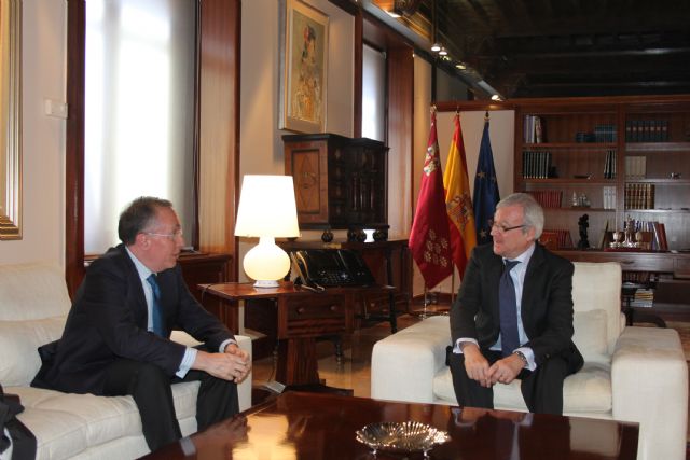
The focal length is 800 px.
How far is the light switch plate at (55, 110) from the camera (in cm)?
414.3
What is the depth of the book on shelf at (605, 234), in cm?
857.0
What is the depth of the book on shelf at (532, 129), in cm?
886.7
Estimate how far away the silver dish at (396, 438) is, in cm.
210.0
